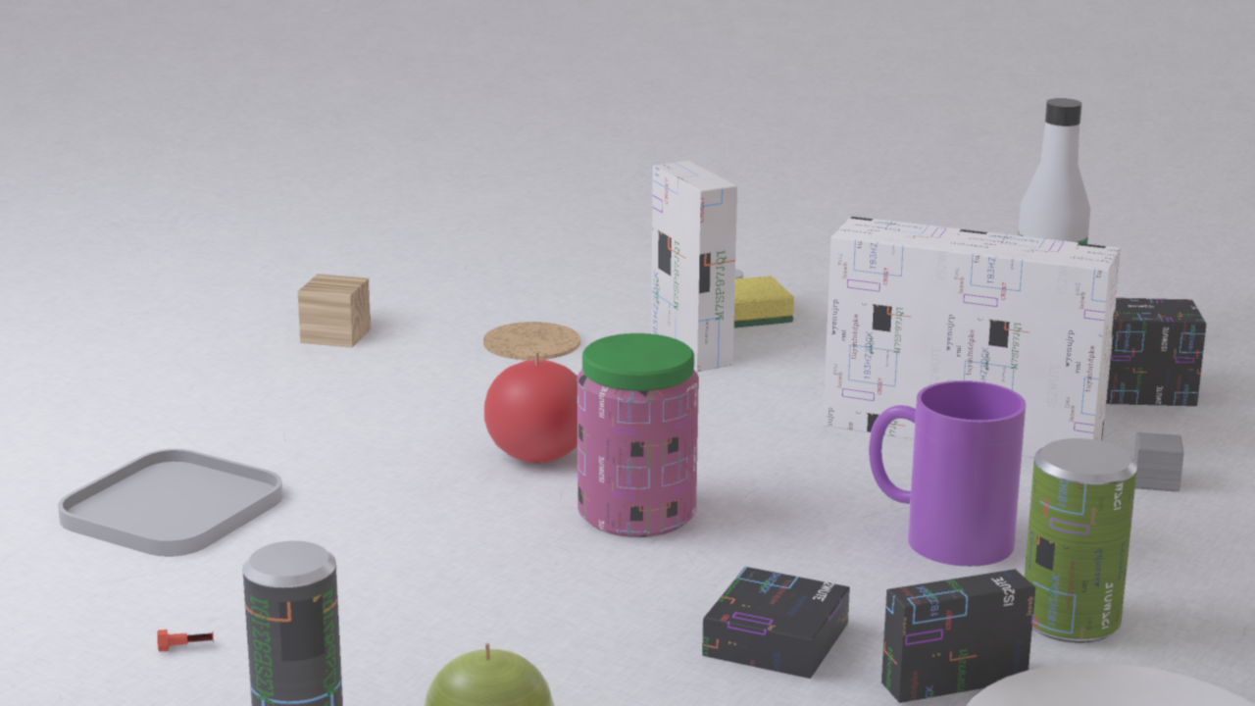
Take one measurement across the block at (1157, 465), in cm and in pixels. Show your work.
Real span: about 4.4 cm
Edge pixels: (1156, 490), (1160, 433)
Span in pixels = sqrt((1160 - 1156)^2 + (490 - 433)^2) = 57 px
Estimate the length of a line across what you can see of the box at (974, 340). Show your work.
Real span: about 22.3 cm
Edge pixels: (828, 323), (1110, 356)
Span in pixels = sqrt((1110 - 828)^2 + (356 - 323)^2) = 284 px
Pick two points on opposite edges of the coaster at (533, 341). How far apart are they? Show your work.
Real span: about 8.6 cm
Edge pixels: (483, 341), (579, 341)
Span in pixels = 579 - 483 = 96 px
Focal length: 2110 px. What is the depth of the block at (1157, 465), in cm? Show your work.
Depth = focal length * real span / span in pixels = 2110 * 4.4 / 57 = 162.9 cm
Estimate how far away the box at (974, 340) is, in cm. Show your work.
Depth = focal length * real span / span in pixels = 2110 * 22.3 / 284 = 165.7 cm
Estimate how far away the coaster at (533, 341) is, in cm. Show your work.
Depth = focal length * real span / span in pixels = 2110 * 8.6 / 96 = 189.0 cm
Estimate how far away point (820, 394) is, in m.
1.79
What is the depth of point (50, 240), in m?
2.16
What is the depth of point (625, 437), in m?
1.50
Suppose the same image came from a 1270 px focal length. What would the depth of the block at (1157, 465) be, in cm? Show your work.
Depth = focal length * real span / span in pixels = 1270 * 4.4 / 57 = 98.0 cm
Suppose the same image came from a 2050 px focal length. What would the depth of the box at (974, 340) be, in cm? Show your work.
Depth = focal length * real span / span in pixels = 2050 * 22.3 / 284 = 161.0 cm
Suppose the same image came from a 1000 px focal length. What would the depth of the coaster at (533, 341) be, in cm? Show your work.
Depth = focal length * real span / span in pixels = 1000 * 8.6 / 96 = 89.6 cm
